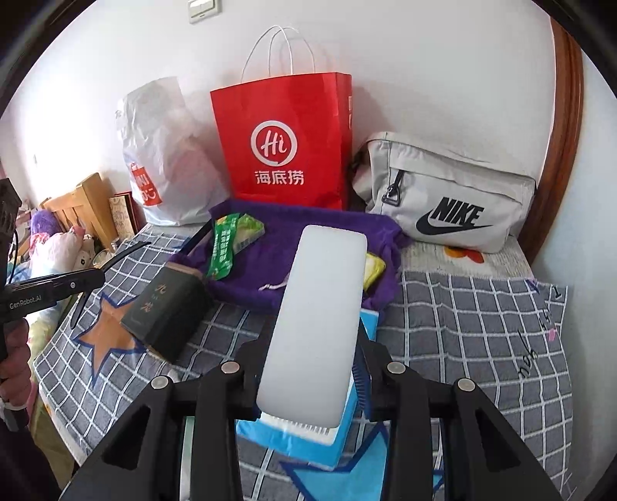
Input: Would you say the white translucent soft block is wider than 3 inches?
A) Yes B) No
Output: B) No
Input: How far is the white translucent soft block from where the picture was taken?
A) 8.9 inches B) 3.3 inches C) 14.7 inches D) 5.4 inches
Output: B) 3.3 inches
